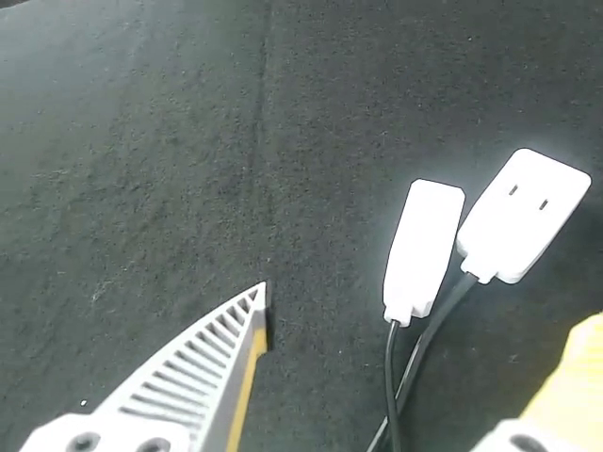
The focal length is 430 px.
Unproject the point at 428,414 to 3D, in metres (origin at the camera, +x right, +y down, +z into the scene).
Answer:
(0.051, 0.072, 0.160)

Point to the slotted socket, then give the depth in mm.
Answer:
(523,215), 169 mm

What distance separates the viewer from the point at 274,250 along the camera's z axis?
21.0 centimetres

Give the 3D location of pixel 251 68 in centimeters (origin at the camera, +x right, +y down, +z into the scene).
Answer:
(-2.6, -10.1, 28.4)

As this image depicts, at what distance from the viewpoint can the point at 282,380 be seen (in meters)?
0.179

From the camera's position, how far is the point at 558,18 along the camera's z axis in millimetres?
244

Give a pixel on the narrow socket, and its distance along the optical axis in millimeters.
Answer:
[424, 249], 166 millimeters

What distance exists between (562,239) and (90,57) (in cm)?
33.5

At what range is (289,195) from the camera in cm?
22.5

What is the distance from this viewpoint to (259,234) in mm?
218

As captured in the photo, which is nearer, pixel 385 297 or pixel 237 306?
pixel 237 306

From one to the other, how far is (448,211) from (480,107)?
85mm

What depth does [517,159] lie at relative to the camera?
0.180 m

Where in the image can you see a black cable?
(393, 396)

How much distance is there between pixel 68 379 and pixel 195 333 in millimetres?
137

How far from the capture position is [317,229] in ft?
0.692

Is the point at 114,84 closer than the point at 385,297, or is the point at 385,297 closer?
the point at 385,297

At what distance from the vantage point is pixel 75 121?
0.974 ft

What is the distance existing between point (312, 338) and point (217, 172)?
111mm

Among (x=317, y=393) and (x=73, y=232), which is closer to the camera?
(x=317, y=393)
